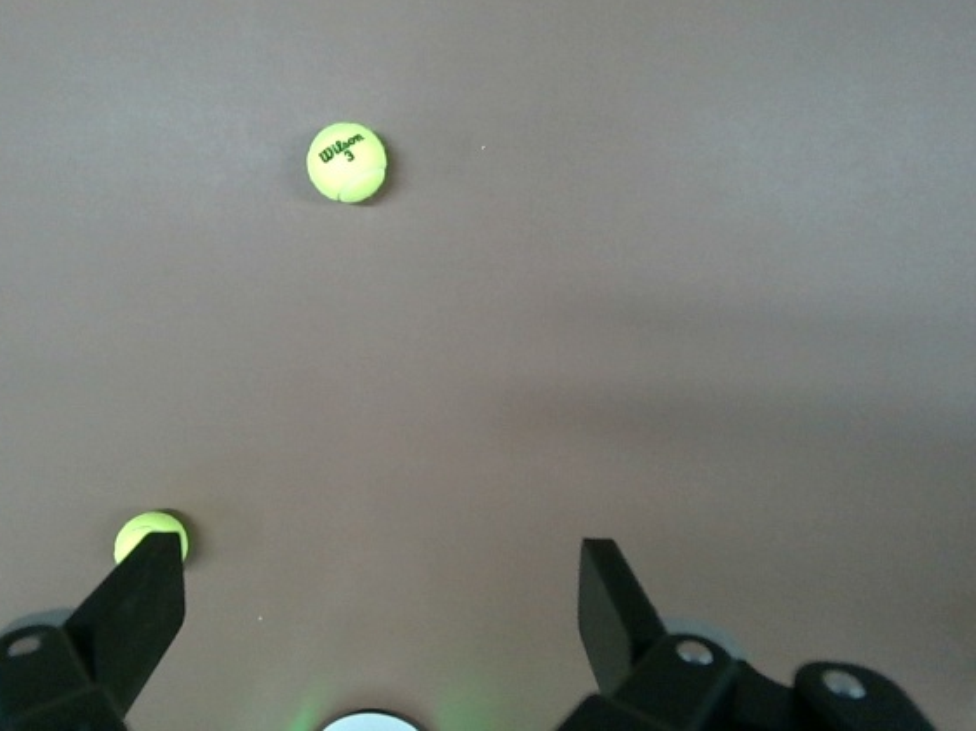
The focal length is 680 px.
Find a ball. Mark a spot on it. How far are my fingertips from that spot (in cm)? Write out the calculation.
Where the fingertips would meet: at (382, 575), depth ≈ 16.4 cm
Ball: at (347, 160), depth ≈ 57.3 cm
Forward = object depth − fingertip depth = 57.3 − 16.4 = 40.9 cm
Right of the fingertips ≈ -5.6 cm
Down from the fingertips ≈ -19.8 cm
Distance = √(forward² + right² + down²) = √(40.9² + (-5.6)² + (-19.8)²) = 45.8 cm
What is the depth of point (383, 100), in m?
0.620
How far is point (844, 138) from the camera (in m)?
0.613
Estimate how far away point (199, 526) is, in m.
0.698
